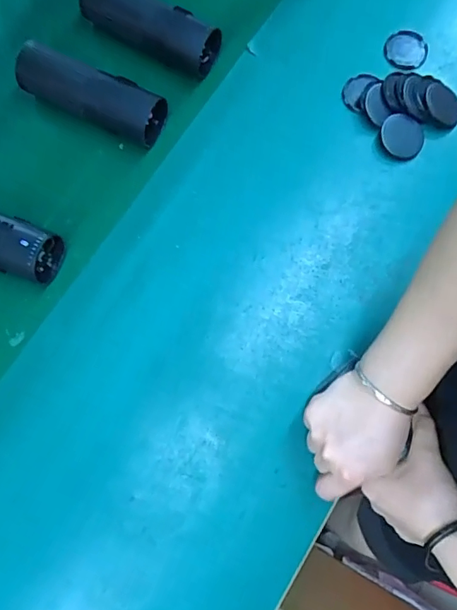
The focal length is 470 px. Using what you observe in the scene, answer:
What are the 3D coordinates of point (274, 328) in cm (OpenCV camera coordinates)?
(4.8, 2.4, 49.3)

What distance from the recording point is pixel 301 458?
18.07 inches

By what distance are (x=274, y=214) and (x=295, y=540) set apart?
1.096 feet

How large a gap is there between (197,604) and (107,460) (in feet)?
0.510

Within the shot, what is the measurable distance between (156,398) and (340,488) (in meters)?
0.194

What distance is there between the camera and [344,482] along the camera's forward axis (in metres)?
0.386

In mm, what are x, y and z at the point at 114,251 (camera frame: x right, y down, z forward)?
(-125, -58, 516)

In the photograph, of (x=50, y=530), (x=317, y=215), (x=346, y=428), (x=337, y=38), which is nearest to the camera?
(x=346, y=428)

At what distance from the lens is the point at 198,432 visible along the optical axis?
1.538ft

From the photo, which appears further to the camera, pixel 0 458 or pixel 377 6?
pixel 377 6

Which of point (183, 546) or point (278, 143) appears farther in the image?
point (278, 143)

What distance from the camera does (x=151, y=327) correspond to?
48.8 cm

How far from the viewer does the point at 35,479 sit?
1.496ft

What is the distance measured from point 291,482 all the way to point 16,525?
0.867 feet

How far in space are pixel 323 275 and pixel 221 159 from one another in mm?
183

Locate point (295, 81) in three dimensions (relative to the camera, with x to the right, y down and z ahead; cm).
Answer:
(8.0, -26.8, 56.5)

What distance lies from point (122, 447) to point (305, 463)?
18.0 centimetres

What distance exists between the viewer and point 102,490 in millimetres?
457

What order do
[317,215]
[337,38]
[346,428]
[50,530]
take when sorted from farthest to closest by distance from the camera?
[337,38] > [317,215] > [50,530] > [346,428]

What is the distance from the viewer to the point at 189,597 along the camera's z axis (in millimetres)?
437

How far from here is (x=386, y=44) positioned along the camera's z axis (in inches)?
22.12

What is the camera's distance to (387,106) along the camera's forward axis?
53.0 centimetres

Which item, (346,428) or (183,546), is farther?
(183,546)
